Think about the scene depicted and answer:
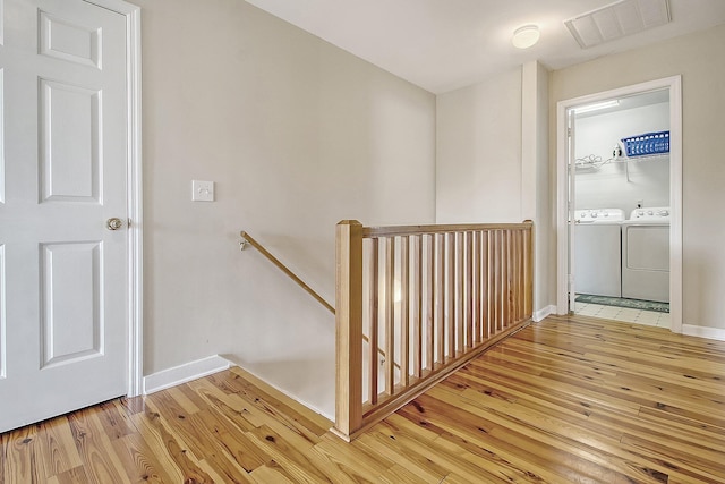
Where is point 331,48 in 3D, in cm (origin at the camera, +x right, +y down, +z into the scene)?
(-25, -155, 272)

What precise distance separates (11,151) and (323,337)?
2.06m

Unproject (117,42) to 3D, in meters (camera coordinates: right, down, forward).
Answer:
(-1.22, -1.00, 1.70)

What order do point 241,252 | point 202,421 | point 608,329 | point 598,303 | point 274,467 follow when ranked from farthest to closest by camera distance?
1. point 598,303
2. point 608,329
3. point 241,252
4. point 202,421
5. point 274,467

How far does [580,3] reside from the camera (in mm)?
2213

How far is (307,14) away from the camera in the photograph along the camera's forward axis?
2.32 m

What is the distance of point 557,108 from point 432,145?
124 cm

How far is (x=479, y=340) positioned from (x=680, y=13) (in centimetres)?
264

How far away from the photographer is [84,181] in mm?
1629

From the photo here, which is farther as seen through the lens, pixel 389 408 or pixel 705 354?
pixel 705 354

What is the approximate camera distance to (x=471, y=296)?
2.26m

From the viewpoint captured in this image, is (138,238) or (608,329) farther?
(608,329)

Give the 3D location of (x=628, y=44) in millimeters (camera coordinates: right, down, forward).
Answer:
(2146, -1592, 2746)

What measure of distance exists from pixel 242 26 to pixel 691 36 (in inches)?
130

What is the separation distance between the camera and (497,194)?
3357mm

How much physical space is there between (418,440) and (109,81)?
7.24ft

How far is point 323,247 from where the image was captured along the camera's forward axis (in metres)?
2.68

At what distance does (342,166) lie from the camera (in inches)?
112

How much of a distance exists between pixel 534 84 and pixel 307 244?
2448 millimetres

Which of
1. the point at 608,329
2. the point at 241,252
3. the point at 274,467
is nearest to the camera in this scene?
the point at 274,467

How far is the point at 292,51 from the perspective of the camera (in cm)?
245

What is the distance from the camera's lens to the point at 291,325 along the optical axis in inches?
96.4

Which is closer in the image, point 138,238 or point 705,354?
point 138,238
